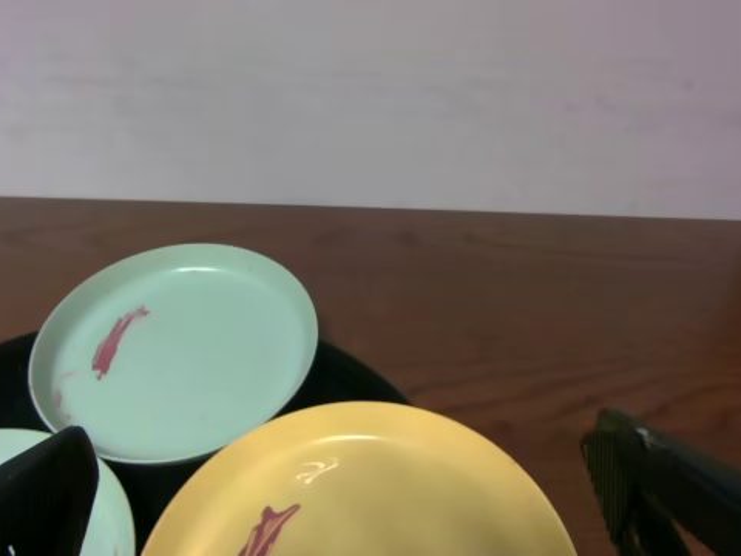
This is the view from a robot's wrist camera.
> Figure out the distance from the fingertips to the back mint plate at pixel [170, 348]. Measure in millimetres. Answer in JSON.
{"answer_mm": 265}
